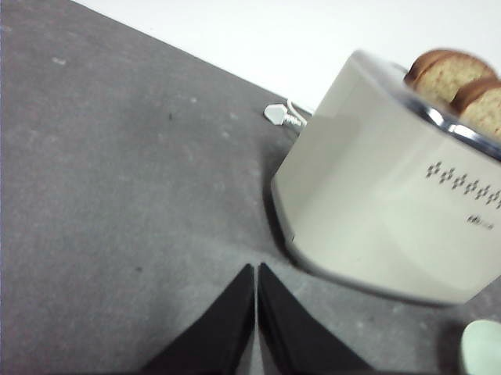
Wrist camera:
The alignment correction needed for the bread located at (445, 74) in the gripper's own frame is 17.6 cm to the right and 5.4 cm up.
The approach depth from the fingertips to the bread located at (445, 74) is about 24.5 cm.
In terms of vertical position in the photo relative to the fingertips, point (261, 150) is further up.
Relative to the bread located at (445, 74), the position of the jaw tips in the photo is lower.
